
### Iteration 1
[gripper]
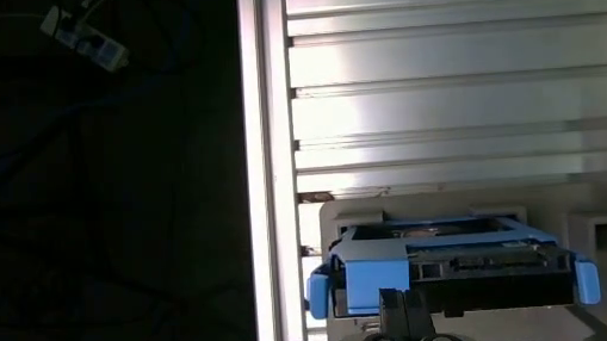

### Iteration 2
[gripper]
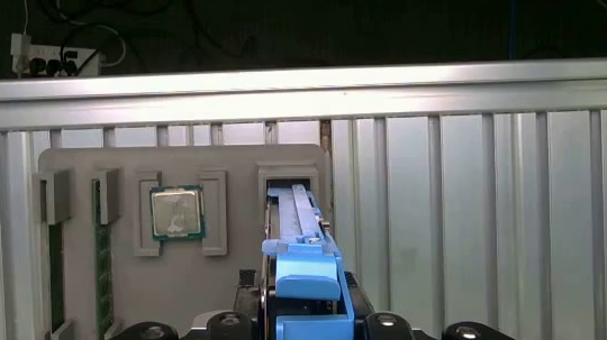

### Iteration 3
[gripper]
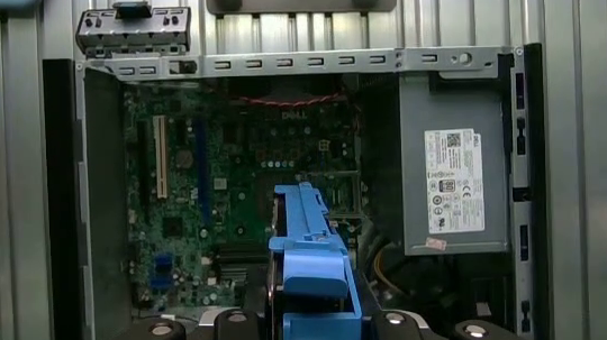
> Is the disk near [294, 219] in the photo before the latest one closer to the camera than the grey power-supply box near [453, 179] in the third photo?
yes
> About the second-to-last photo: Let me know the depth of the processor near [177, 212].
30.5 cm
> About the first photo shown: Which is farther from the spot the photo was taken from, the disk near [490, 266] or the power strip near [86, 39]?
the power strip
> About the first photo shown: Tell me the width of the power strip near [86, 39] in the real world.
7.5 cm
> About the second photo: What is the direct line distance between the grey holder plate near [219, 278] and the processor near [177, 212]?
5.8 cm
